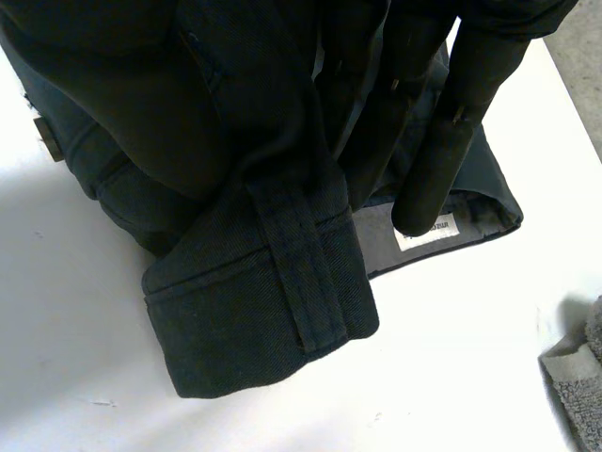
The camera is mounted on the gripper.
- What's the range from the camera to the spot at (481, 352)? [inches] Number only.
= 10.3
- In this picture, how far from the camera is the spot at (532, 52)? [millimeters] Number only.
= 534
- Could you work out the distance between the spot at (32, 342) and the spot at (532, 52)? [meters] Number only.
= 0.662
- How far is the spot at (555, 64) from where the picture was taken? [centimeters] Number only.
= 58.3
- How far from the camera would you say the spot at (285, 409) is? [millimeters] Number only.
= 171
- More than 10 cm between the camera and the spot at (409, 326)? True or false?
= true
